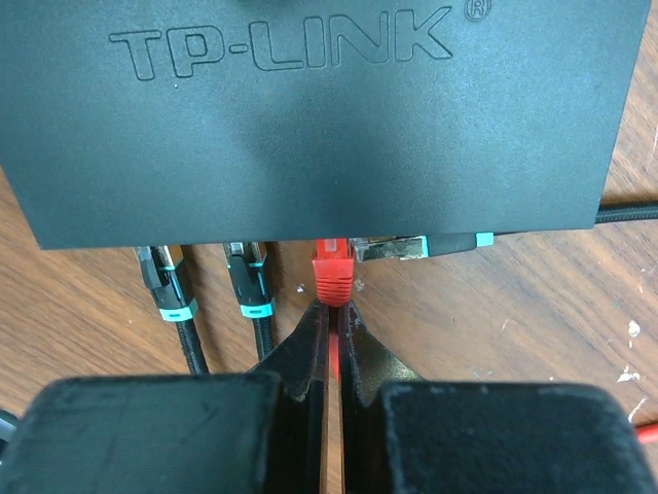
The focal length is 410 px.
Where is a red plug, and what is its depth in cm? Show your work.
Location: (334, 254)
Opposite edges: (315, 273), (353, 273)
Apparent span = 353 − 315 = 38 px
Physical span ≈ 1.2 cm
Depth = focal length × physical span / apparent span = 410 × 1.2 / 38 = 12.9 cm
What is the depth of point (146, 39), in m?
0.089
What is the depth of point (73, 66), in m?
0.092
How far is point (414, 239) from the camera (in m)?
0.117
